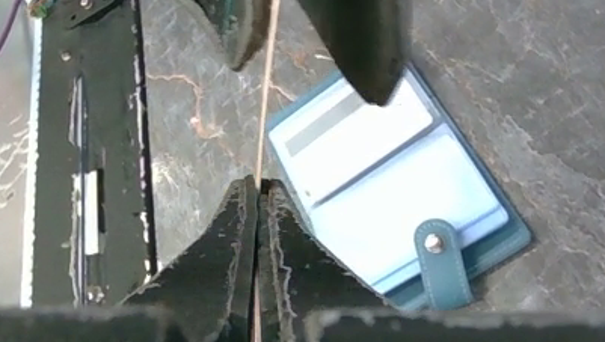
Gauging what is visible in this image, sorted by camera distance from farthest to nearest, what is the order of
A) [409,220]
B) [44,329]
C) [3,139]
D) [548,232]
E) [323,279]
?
[3,139] → [409,220] → [548,232] → [323,279] → [44,329]

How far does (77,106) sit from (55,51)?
8.4 cm

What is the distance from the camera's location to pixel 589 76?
34.6 cm

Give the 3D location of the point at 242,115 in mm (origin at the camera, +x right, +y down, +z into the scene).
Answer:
(-43, -40, 456)

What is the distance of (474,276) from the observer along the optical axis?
0.337 meters

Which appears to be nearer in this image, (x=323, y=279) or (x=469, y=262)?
(x=323, y=279)

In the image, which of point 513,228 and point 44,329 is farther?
point 513,228

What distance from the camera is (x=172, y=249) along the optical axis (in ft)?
1.464

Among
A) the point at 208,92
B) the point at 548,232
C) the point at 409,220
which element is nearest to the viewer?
the point at 548,232

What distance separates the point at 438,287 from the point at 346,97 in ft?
0.433

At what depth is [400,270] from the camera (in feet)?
1.132

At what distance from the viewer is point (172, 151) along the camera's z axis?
1.569ft

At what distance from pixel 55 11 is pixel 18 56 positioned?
5.8 centimetres

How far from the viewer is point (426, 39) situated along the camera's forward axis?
0.402m

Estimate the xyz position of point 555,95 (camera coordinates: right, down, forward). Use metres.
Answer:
(0.134, -0.041, 0.351)

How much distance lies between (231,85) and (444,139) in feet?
0.574

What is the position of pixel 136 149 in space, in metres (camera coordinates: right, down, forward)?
(-0.128, -0.017, 0.496)

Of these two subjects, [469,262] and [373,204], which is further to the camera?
[373,204]

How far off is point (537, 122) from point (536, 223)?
0.180 feet

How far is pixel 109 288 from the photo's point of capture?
18.12 inches

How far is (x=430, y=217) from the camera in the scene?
349 millimetres

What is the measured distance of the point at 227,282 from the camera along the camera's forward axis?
8.7cm

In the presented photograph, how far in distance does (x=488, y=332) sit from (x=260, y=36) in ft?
0.363
